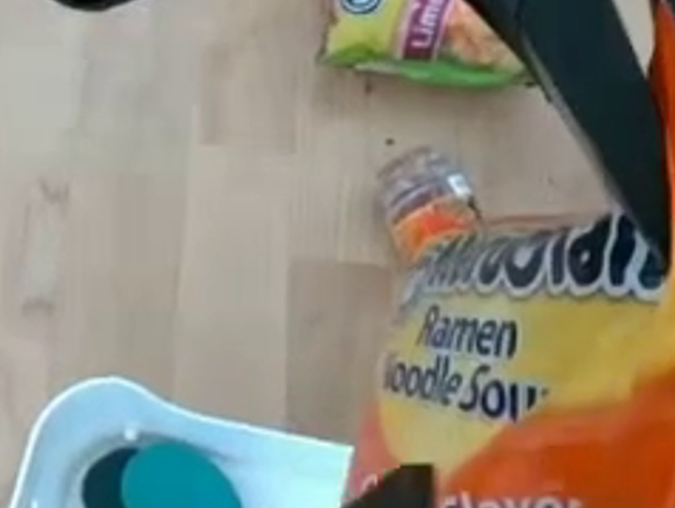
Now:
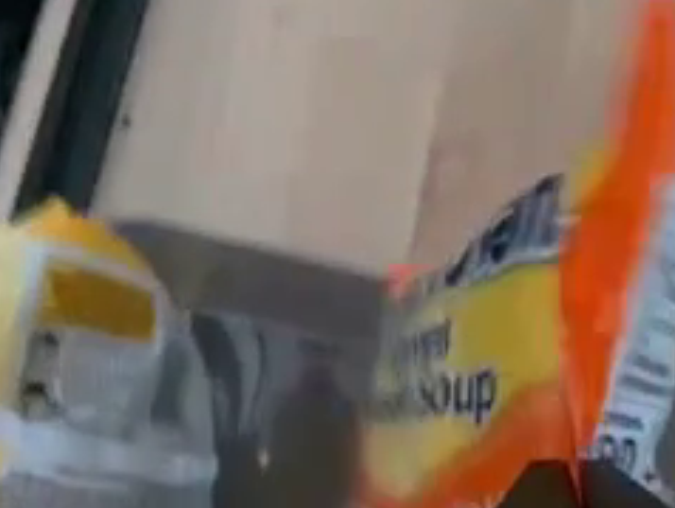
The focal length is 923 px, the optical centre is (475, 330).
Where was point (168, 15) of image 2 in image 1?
out of view
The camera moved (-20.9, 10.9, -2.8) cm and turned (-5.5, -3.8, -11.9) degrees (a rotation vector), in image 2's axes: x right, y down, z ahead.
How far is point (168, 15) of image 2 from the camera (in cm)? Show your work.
In image 1: out of view, so can't triangulate
Depth by eye ≈ 33.2 cm
